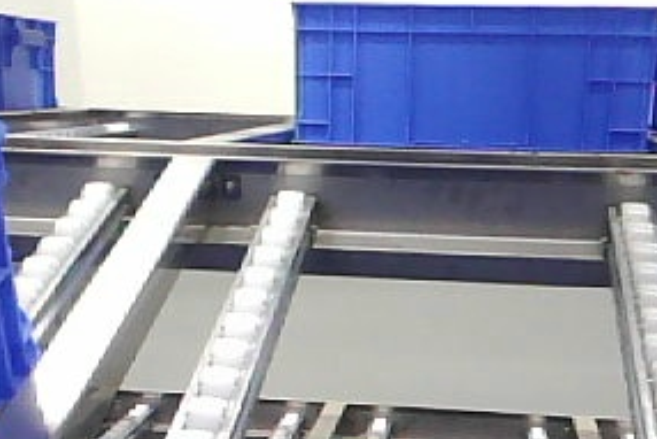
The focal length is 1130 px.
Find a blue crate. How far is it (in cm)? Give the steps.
Pixel: (446, 76)
Opposite edges: (296, 76), (650, 79)
Span in the image = √((650 - 296)² + (79 - 76)²) = 354 px
True span ≈ 42.2 cm
Distance from the camera = focal length × true span / span in the image = 1130 × 42.2 / 354 = 134.7 cm
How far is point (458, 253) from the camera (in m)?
1.016
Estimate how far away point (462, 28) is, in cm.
134.7
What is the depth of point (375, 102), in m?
1.387
